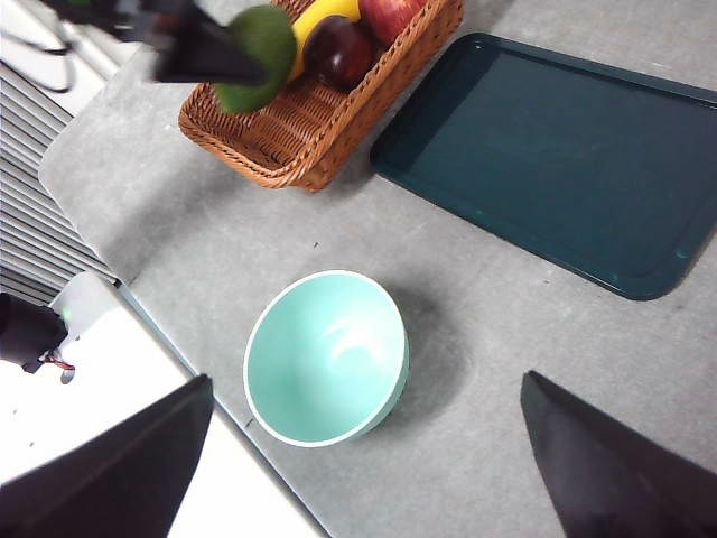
Q1. between the bowl at (x=326, y=359) and the basket at (x=304, y=124) which is further from camera
A1. the basket

Q2. Tell me the distance from the viewpoint to the avocado at (x=259, y=50). Answer in cm.
A2. roughly 42.2 centimetres

Q3. Which has the lower depth value, the spot at pixel (x=98, y=355) or the spot at pixel (x=477, y=194)?
A3. the spot at pixel (x=477, y=194)

Q4. How far does the dark tray at (x=549, y=157) lie from the point of view of this shot in cm?
A4. roughly 39.1 centimetres

Q5. The spot at pixel (x=643, y=429) — depth in cm?
A5. roughly 29.5 centimetres

Q6. which of the spot at pixel (x=221, y=187) and the spot at pixel (x=655, y=434) does the camera see from farther away
A6. the spot at pixel (x=221, y=187)

Q7. Camera-to-spot at pixel (x=453, y=184) range in cm?
A7. roughly 41.7 centimetres

Q8. Where along the depth axis is the spot at pixel (x=484, y=281), counting from the camera in cm?
A8. roughly 37.3 centimetres

